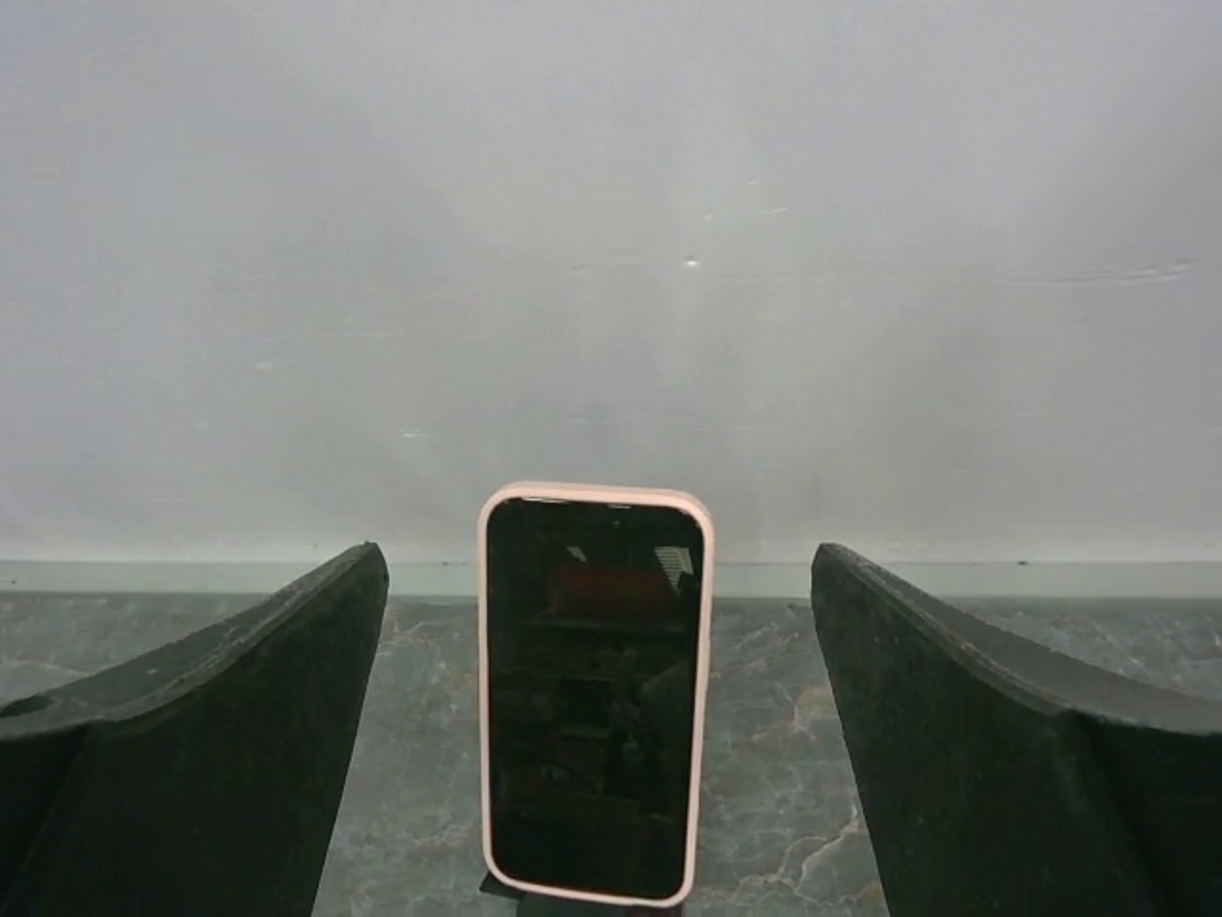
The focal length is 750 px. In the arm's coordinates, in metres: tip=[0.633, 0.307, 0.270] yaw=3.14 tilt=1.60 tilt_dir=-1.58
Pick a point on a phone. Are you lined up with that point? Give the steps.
Phone: pixel (596, 574)
Going straight down, the gripper lands at: (643, 794)
Error right in the picture ≈ -0.008 m
Error up in the picture ≈ 0.048 m
Picture right, in the arm's axes = (cos(yaw), sin(yaw)) = (cos(3.14), sin(3.14)) = (-1.000, 0.002)
Picture up, in the arm's axes = (-sin(yaw), cos(yaw)) = (-0.002, -1.000)
Move = error right × picture right + error up × picture up = -0.008 × (-1.000, 0.002) + 0.048 × (-0.002, -1.000) = (0.008, -0.048) m
Goal = tip + move = (0.633, 0.307) + (0.008, -0.048) = (0.641, 0.259) m
Length of the move = √(0.008² + (-0.048)²) = 0.049 m
Lined up (within 0.02 m)? 0.049 ≥ 0.02, so no
